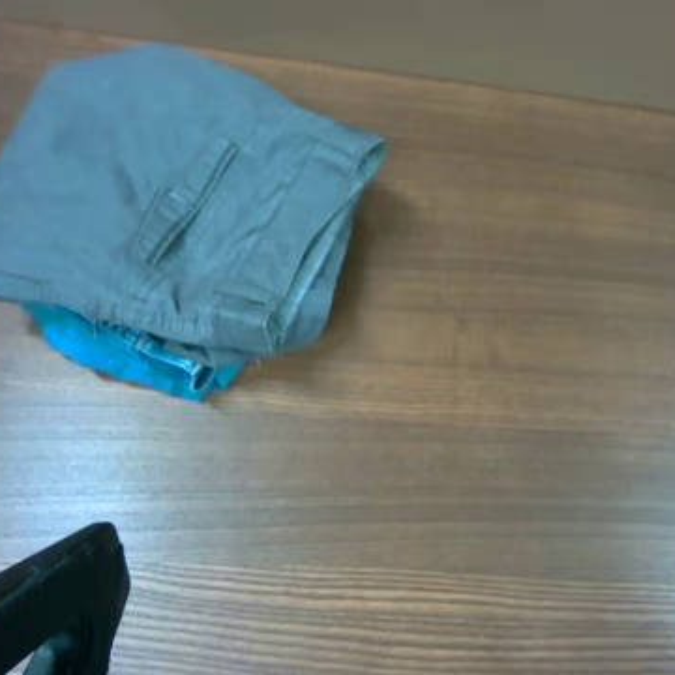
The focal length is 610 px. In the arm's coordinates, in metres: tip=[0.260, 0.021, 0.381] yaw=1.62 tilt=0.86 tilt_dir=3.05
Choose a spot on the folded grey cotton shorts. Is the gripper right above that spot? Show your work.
Folded grey cotton shorts: pixel (171, 224)
Spot straight below the gripper: (341, 583)
Error right in the image ≈ -0.145 m
Error up in the image ≈ 0.250 m
Image right, in the arm's axes = (cos(yaw), sin(yaw)) = (cos(1.62), sin(1.62)) = (-0.049, 0.999)
Image up, in the arm's axes = (-sin(yaw), cos(yaw)) = (-0.999, -0.049)
Move = error right * image right + error up * image up = -0.145 * (-0.049, 0.999) + 0.250 * (-0.999, -0.049) = (-0.243, -0.157) m
Goal = tip + move = (0.260, 0.021) + (-0.243, -0.157) = (0.017, -0.136) m
Distance to move = sqrt((-0.243)^2 + (-0.157)^2) = 0.289 m
Lined up (within 0.02 m)? 0.289 >= 0.02, so no
